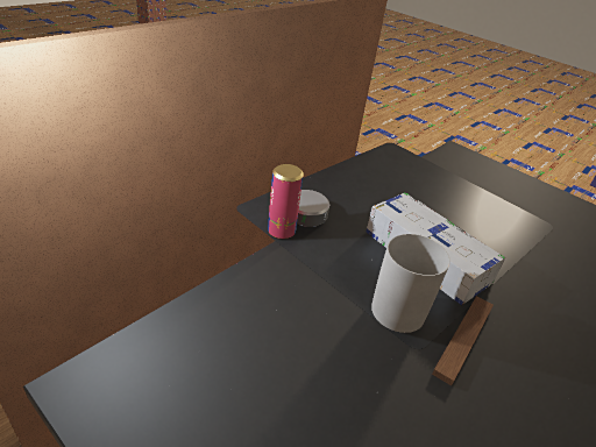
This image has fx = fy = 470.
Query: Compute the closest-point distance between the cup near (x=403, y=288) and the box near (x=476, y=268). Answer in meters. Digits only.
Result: 0.057
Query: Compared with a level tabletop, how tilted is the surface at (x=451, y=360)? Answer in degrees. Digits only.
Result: 0
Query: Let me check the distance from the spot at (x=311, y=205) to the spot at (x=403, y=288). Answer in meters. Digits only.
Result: 0.296
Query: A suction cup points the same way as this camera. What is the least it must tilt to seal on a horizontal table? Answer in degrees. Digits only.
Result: 53
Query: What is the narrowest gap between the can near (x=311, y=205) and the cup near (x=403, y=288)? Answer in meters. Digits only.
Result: 0.194
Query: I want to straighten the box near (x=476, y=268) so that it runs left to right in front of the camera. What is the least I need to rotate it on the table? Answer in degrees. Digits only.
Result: 51
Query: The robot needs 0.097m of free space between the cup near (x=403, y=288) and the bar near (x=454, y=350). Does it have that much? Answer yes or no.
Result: No.
